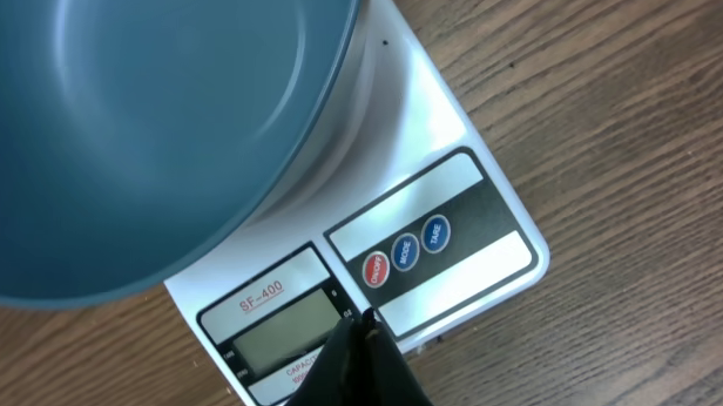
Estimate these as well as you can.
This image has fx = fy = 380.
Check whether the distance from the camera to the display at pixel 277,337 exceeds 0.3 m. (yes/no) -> no
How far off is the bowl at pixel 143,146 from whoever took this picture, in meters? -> 0.151 m
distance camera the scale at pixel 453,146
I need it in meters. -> 0.146 m
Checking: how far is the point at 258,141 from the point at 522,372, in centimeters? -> 14.9 cm
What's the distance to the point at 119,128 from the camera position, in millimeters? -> 153 mm
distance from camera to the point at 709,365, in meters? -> 0.151 m
